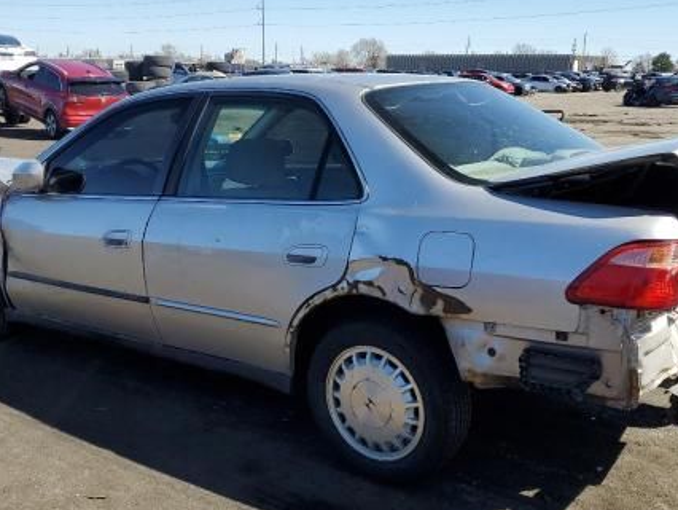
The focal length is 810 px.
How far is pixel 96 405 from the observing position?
4288 millimetres

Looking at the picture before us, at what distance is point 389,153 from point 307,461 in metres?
1.43

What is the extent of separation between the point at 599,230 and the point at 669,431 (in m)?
1.61

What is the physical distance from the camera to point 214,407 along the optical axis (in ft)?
14.0

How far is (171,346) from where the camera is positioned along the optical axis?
4126 millimetres

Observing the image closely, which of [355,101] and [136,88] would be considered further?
[136,88]

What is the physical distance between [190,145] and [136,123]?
469 mm

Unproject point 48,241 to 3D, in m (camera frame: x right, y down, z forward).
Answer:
(-1.61, -0.07, 4.52)

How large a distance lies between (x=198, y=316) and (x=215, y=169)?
0.71m

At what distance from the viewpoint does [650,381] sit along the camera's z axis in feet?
9.35

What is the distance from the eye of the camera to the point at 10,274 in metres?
4.85

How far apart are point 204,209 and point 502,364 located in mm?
1622

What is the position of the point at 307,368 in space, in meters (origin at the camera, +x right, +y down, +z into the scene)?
(-0.14, 0.52, 3.69)

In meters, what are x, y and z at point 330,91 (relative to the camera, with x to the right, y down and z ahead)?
(-0.04, -0.73, 3.69)

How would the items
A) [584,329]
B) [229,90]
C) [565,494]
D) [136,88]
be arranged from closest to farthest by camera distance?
[584,329]
[565,494]
[229,90]
[136,88]

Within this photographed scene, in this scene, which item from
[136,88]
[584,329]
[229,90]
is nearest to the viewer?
[584,329]

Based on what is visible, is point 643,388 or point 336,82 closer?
point 643,388

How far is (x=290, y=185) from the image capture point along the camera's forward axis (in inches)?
144

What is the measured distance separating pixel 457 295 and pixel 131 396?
7.13 ft

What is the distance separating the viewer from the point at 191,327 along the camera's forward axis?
3943 millimetres

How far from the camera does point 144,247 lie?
402 cm

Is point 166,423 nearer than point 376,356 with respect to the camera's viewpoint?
No

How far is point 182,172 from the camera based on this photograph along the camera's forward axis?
13.2 ft
